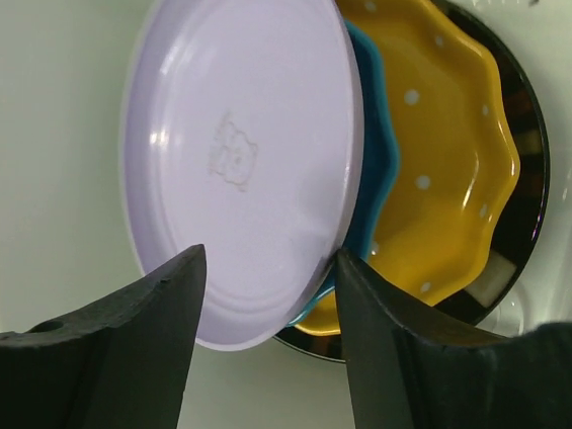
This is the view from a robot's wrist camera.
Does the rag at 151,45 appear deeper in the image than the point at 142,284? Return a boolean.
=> I don't see the rag anywhere in the frame.
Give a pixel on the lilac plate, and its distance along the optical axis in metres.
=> 240,157, 0.213 m
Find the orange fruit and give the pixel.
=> I don't see any orange fruit in this image.
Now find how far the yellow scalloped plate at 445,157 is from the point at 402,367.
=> The vector from the point at 402,367 to the yellow scalloped plate at 445,157 has a length of 0.160 m.
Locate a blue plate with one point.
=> 378,157
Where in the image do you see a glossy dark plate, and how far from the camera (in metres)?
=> 528,157, 0.189 m
